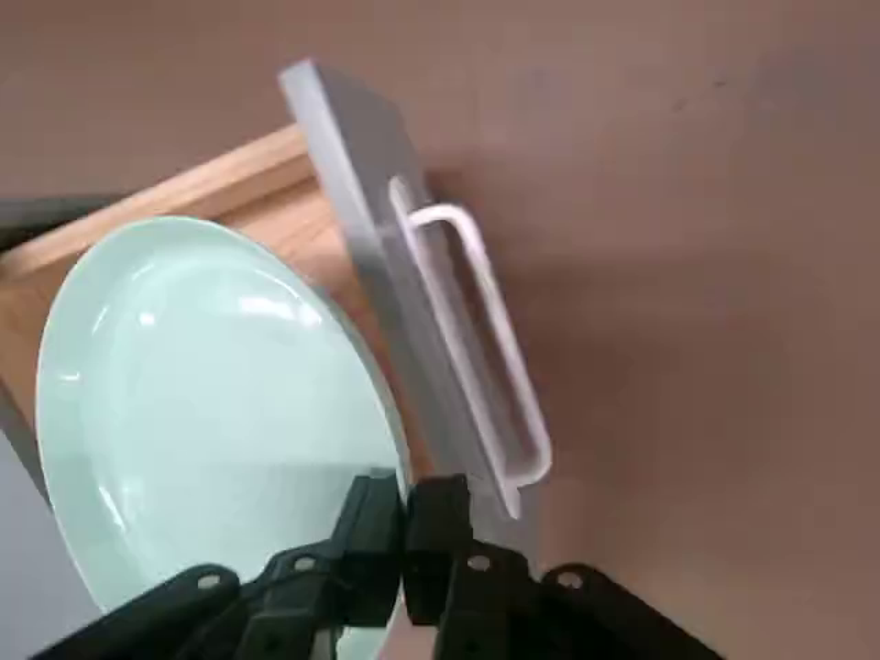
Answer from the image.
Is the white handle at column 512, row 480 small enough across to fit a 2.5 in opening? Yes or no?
yes
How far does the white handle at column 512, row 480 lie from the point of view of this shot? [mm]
306 mm
